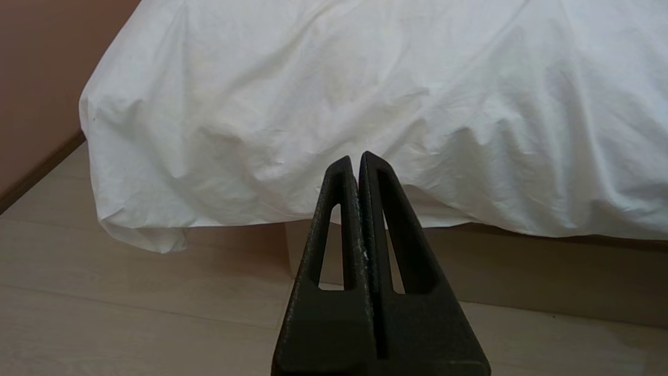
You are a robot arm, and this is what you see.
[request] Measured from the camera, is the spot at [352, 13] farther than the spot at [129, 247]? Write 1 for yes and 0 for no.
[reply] 0
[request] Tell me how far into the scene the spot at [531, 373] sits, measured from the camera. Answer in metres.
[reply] 0.778 m
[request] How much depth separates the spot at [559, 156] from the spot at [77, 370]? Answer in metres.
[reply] 0.293 m
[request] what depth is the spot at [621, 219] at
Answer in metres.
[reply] 0.511 m
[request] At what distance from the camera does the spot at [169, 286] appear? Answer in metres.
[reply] 0.922 m
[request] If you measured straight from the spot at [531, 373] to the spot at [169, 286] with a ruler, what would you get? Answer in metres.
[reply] 0.778 m
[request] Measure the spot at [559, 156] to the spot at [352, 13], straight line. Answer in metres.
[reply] 0.307 m
